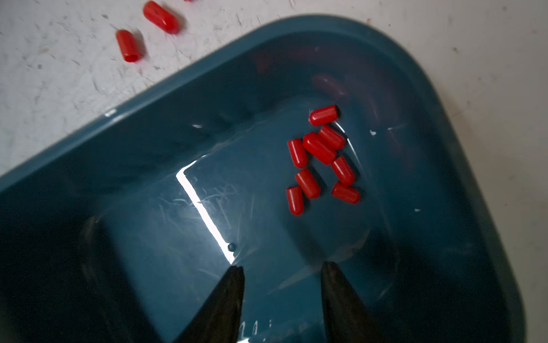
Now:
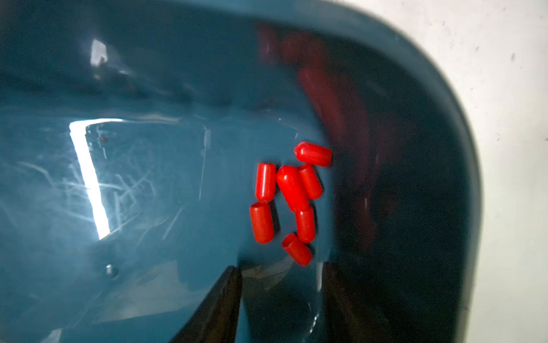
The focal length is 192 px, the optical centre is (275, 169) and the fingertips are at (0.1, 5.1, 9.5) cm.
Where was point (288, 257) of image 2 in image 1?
[340, 201]
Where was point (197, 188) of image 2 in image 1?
[257, 177]
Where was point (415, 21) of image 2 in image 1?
out of view
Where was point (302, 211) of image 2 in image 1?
[335, 161]
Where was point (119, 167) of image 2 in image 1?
[213, 183]
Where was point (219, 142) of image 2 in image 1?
[259, 141]
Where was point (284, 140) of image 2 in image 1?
[300, 117]
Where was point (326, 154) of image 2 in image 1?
[332, 110]
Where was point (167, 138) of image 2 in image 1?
[230, 154]
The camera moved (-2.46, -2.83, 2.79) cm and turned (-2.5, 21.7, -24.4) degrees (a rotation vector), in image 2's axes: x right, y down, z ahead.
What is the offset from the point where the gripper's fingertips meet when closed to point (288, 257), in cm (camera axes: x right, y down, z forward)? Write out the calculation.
Match in image 1: (340, 201)
Lens distortion: small
Without the rotation = (340, 201) rotated by (2.5, -21.7, 24.4) degrees = (251, 199)
Parallax in y = 199 − 257 = -58 px
Pixels from centre = 199 − 169 = 30 px
Depth = (focal length × move down − pixels from centre × move ahead) ÷ parallax = (192 × (-2.83) − 30 × 2.79) ÷ (-58) = (-543.36 − 83.7) ÷ (-58) = -627.06 ÷ (-58) = 10.8 cm
Right of the camera ≈ 0.7 cm
Down from the camera ≈ 4.6 cm
From the fingertips = (right, down, depth) − fingertips = (0.7, 4.6, 10.8) − (0.1, 5.1, 9.5) = (0.6, -0.5, 1.3) cm
Is that point where the fingertips would close? maybe
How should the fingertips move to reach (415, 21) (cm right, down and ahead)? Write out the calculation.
Match in image 1: out of view, so can't triangulate
Depth ≈ 11.6 cm
Right of the camera ≈ 8.5 cm
Down from the camera ≈ -8.3 cm
From the fingertips = (right, down, depth) − fingertips = (8.5, -8.3, 11.6) − (0.1, 5.1, 9.5) = (8.4, -13.4, 2.1) cm
Is that point where the fingertips would close? no
